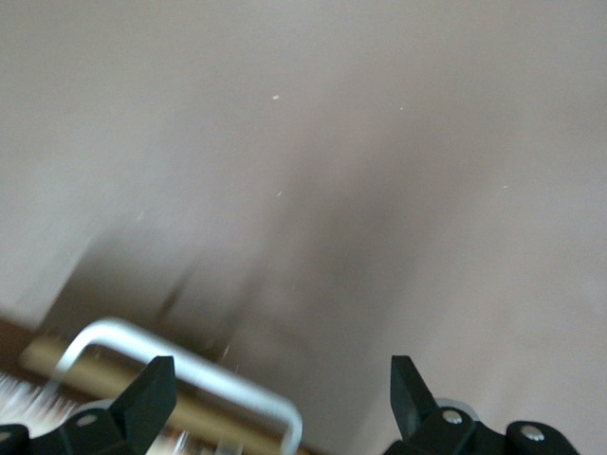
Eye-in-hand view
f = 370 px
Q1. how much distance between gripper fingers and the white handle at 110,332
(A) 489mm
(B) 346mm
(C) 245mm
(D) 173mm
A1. (D)

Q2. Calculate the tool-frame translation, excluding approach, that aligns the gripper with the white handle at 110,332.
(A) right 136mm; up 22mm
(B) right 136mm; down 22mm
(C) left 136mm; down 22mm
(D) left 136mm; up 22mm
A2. (C)

